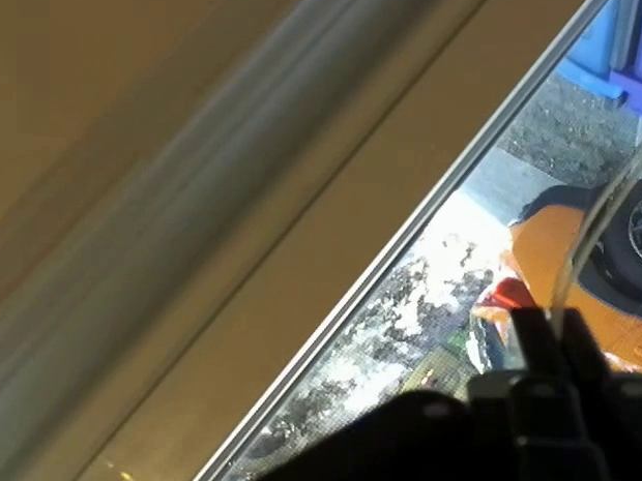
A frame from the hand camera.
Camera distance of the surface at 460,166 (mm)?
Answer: About 285 mm from the camera.
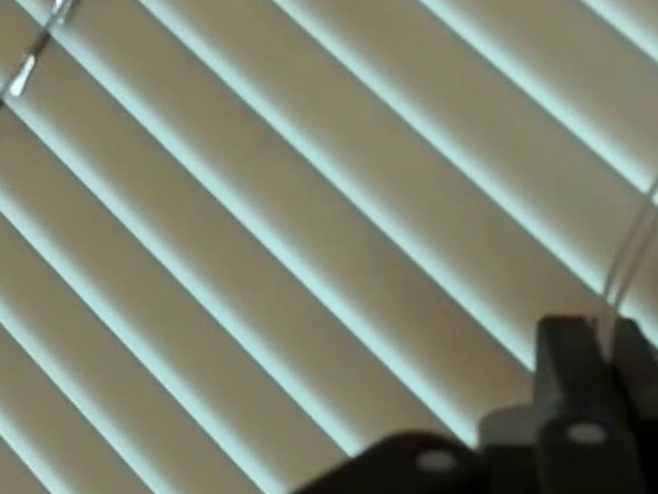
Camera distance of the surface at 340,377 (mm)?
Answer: About 216 mm from the camera.
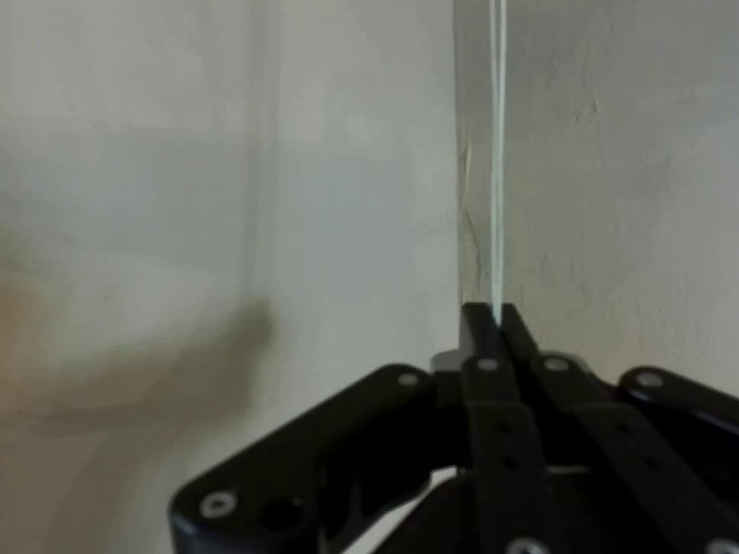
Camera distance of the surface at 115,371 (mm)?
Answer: About 251 mm from the camera.
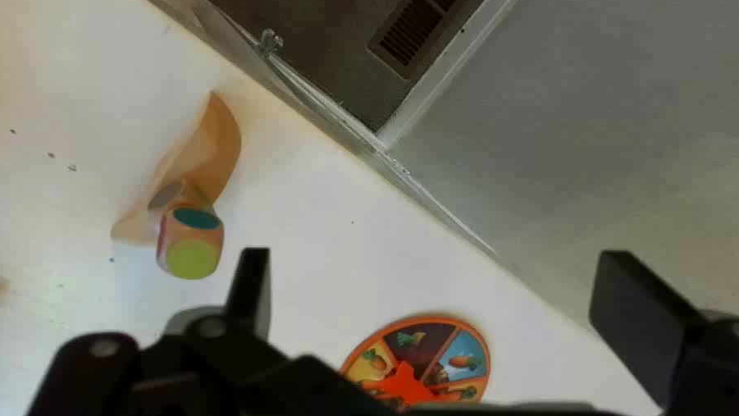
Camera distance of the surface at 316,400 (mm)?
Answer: About 88 mm from the camera.
